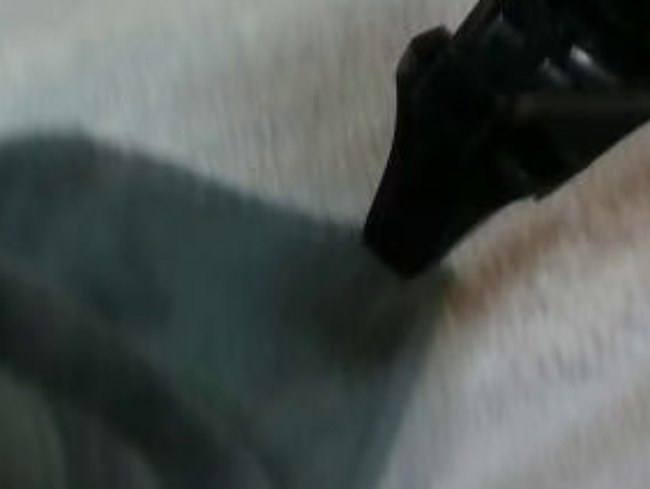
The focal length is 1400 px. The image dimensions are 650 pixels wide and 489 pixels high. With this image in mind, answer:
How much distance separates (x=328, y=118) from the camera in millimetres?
484

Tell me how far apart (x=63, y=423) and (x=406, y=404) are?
4.14 inches

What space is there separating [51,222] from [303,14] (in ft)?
0.421

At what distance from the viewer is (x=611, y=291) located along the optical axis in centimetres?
47.1

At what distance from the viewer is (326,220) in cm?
46.0

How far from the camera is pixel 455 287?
461 millimetres

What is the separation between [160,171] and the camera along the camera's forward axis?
46.2cm

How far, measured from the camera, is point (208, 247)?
0.449 m

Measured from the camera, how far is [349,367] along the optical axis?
0.435 meters

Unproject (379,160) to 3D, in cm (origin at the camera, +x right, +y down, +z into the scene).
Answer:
(1.8, -2.8, 48.0)

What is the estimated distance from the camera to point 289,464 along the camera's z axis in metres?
0.412

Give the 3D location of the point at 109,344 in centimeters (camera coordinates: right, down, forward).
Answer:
(-6.5, 3.0, 41.7)

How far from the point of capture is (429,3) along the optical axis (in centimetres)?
53.0

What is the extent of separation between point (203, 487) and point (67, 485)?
3.9 centimetres

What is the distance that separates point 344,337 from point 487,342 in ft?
0.152

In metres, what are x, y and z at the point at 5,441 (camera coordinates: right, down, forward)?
(-0.092, 0.057, 0.396)

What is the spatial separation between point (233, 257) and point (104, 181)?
51 millimetres

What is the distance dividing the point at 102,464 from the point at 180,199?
9.9cm
